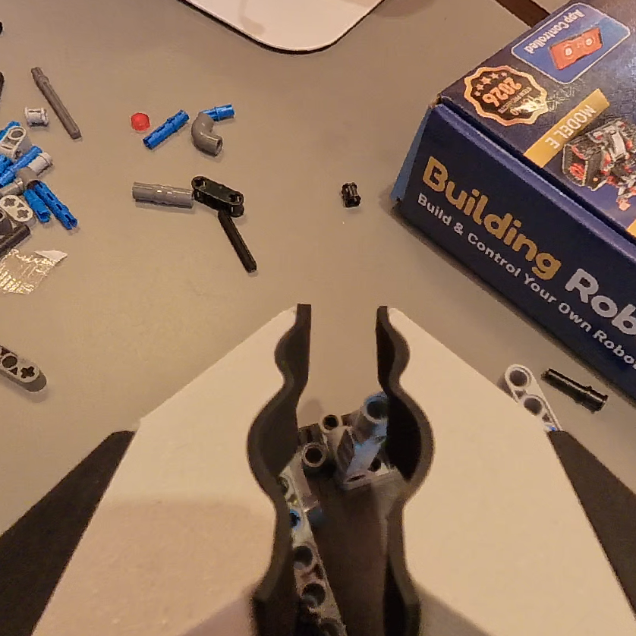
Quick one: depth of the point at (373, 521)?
about 201 mm
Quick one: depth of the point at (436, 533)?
about 74 mm
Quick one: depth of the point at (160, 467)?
about 86 mm
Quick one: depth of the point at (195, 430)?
about 93 mm
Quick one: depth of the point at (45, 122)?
about 279 mm
